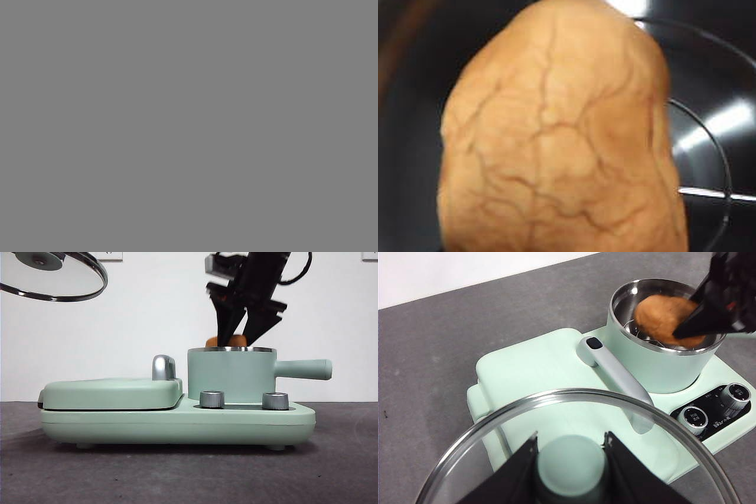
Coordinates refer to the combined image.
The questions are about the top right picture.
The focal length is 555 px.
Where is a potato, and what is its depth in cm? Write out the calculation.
Pixel: (561, 201)
Opposite edges: (440, 221), (682, 199)
Apparent span = sqrt((682 - 440)**2 + (221 - 199)**2) = 243 px
Actual span ~ 4.6 cm
Depth = focal length * actual span / apparent span = 555 * 4.6 / 243 = 10.5 cm
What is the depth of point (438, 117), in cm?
14.7
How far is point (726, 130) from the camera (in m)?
0.184
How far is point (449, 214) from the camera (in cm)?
10.3
